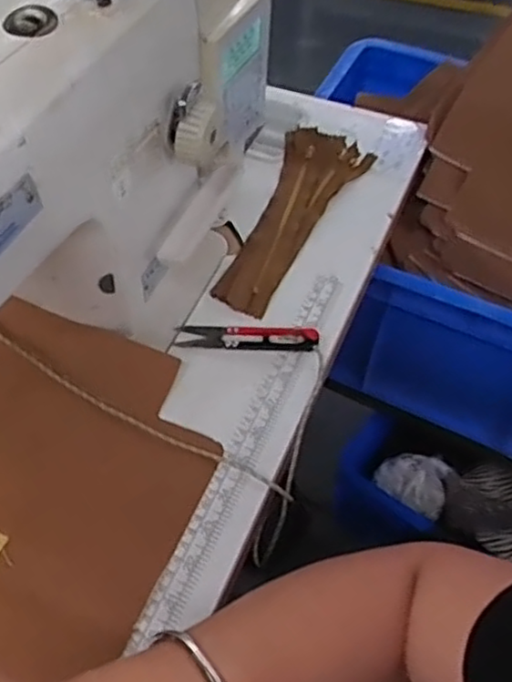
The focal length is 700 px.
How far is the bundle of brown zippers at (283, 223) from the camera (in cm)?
58.9
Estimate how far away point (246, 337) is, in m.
0.516
